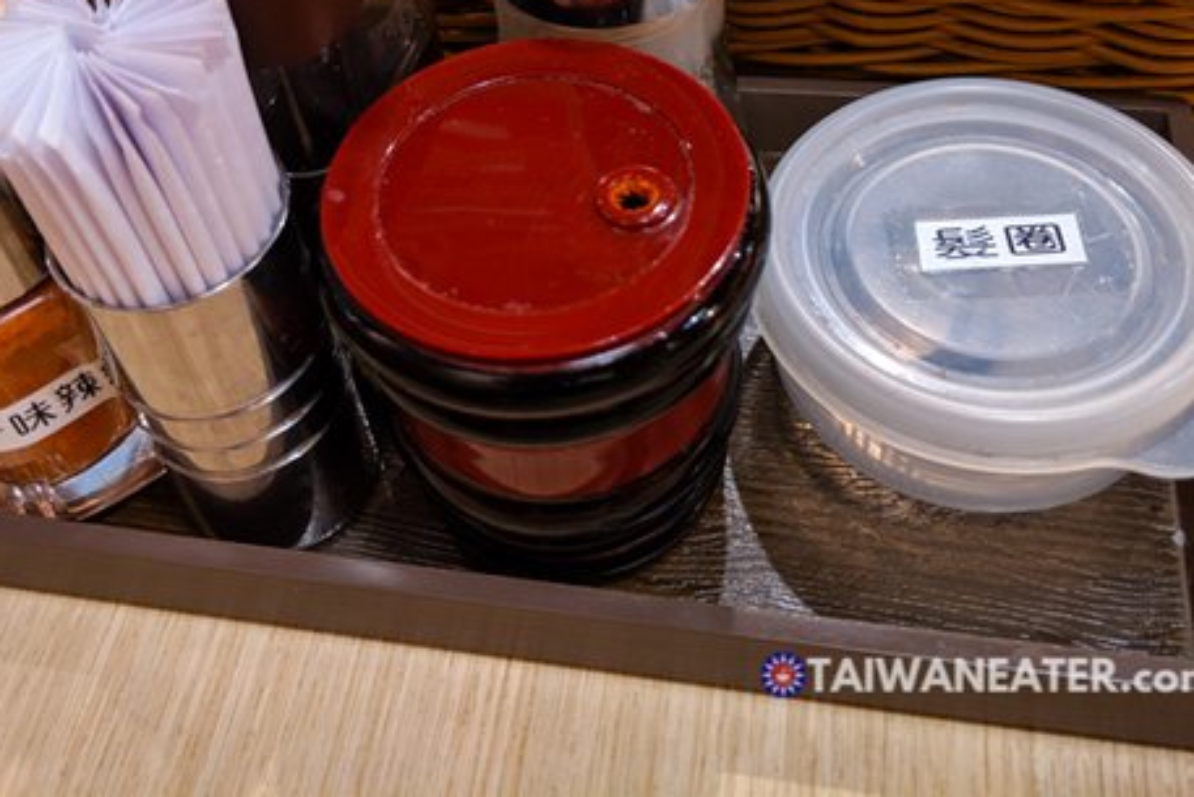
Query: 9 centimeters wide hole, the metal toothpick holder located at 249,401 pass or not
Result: Yes
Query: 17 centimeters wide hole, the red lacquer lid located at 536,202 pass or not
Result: Yes
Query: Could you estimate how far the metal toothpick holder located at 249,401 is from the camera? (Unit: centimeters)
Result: Approx. 35.7 centimeters
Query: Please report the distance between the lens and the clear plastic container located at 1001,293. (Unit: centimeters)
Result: Approx. 36.6 centimeters
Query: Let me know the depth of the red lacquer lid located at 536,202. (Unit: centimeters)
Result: Approx. 34.0 centimeters
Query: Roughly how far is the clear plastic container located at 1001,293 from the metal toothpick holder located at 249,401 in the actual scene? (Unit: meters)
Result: Approx. 0.151 meters
